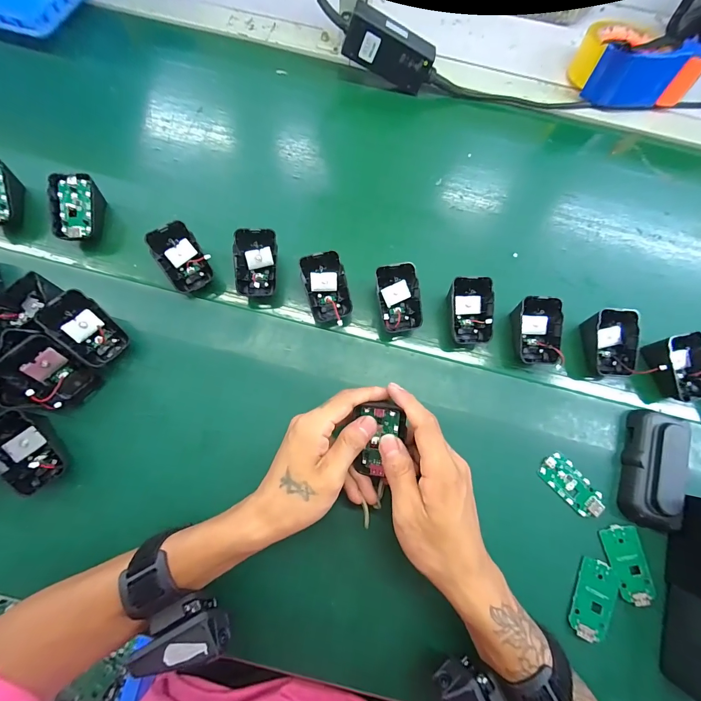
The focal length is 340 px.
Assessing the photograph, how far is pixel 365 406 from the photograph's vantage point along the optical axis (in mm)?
282

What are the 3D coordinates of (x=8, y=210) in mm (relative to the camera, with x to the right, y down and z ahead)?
(-376, -154, 374)

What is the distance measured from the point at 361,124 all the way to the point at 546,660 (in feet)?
2.150

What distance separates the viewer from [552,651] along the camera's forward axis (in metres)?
0.249

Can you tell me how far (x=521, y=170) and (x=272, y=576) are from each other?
58.8 cm

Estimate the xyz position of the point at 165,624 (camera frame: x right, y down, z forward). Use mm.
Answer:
(-131, 195, 244)

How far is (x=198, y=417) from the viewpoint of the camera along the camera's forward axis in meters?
0.362

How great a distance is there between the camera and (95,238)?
0.382 meters

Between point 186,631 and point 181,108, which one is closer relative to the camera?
point 186,631

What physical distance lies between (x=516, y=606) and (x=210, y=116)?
62.5 centimetres

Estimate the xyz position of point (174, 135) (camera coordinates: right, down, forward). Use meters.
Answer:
(-0.227, -0.277, 0.438)

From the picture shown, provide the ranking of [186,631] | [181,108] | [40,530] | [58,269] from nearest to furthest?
1. [186,631]
2. [40,530]
3. [58,269]
4. [181,108]

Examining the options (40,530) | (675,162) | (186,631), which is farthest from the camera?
(675,162)

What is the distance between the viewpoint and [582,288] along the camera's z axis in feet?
1.309

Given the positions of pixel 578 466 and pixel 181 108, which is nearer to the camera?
pixel 578 466

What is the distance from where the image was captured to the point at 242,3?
0.515m

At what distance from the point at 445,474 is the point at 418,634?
0.152 metres

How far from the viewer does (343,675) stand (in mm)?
284

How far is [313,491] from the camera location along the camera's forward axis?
0.825ft

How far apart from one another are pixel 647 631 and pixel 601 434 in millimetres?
171

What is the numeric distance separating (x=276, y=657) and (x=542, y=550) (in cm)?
25.2

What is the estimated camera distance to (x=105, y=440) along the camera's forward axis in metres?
0.328

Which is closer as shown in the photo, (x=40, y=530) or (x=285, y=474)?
(x=285, y=474)
